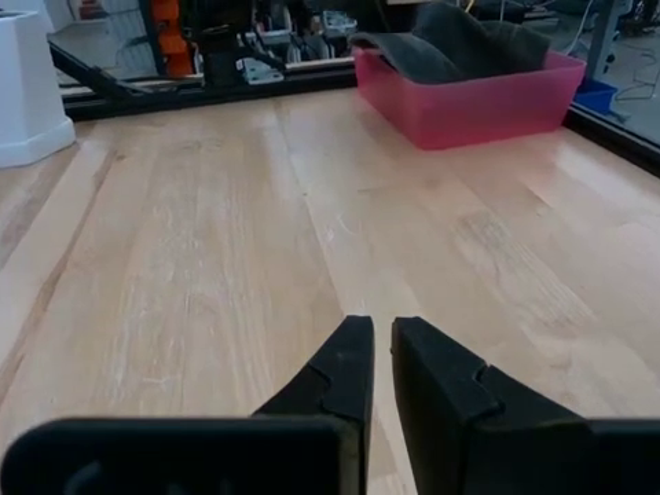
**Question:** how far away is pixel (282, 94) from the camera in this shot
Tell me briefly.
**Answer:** The z-distance from the camera to pixel (282, 94) is 63.9 cm.

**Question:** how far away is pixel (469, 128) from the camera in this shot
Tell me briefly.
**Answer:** The z-distance from the camera to pixel (469, 128) is 45.7 cm.

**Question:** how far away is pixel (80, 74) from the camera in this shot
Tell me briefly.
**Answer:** The z-distance from the camera to pixel (80, 74) is 56.6 cm.

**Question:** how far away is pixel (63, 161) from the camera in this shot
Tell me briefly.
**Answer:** The z-distance from the camera to pixel (63, 161) is 49.3 cm.

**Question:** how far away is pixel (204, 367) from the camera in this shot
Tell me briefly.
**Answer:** The z-distance from the camera to pixel (204, 367) is 24.5 cm.

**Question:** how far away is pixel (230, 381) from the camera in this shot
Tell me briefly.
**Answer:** The z-distance from the camera to pixel (230, 381) is 23.6 cm.

